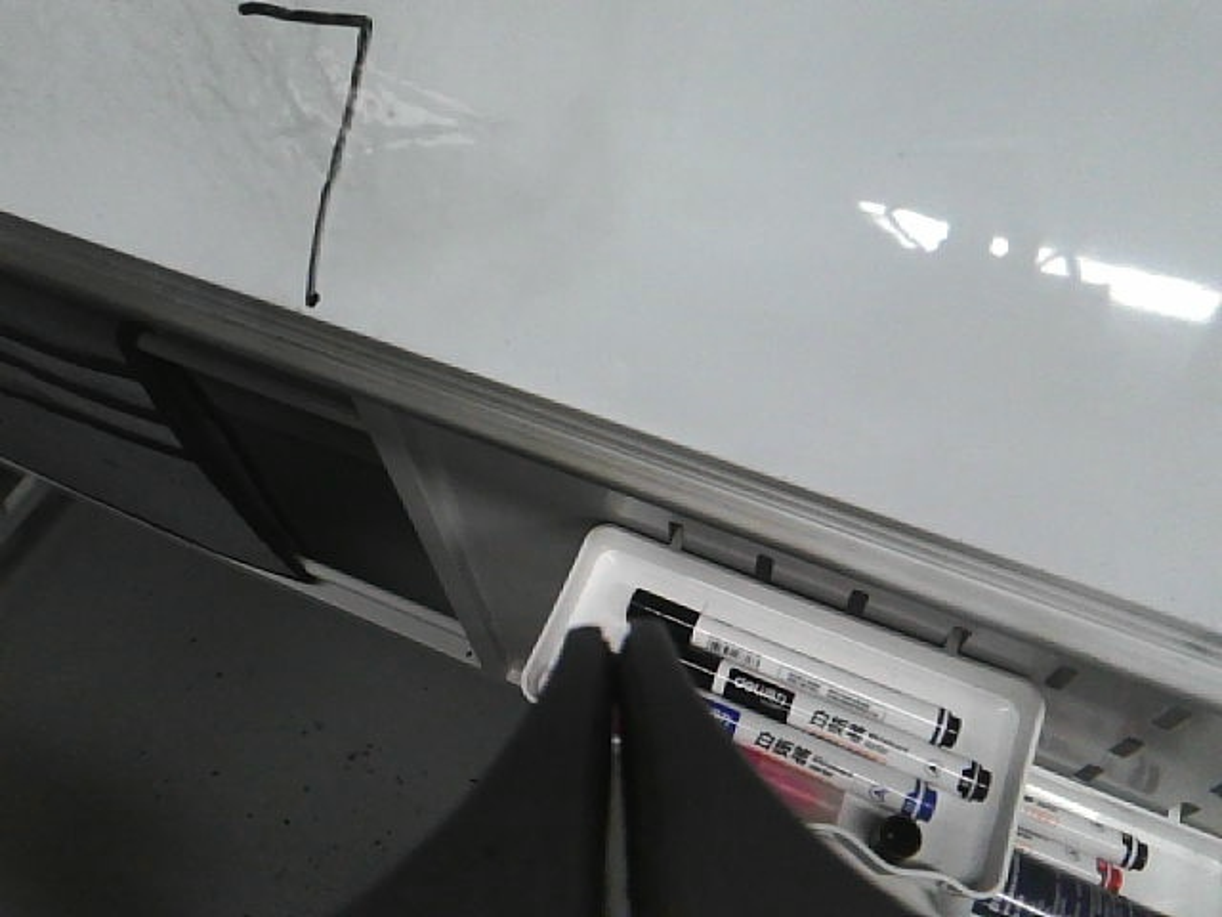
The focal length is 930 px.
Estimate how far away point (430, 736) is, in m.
1.07
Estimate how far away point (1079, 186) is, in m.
0.22
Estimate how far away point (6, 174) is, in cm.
33.8
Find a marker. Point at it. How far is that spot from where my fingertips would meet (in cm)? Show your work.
Where the fingertips would meet: at (624, 692), depth ≈ 11.7 cm
Marker: at (875, 702), depth ≈ 38.2 cm
Forward = object depth - fingertip depth = 38.2 - 11.7 = 26.5 cm
Right of the fingertips ≈ 10.4 cm
Down from the fingertips ≈ 7.5 cm
Total distance = √(forward² + right² + down²) = √(26.5² + 10.4² + 7.5²) = 29.4 cm
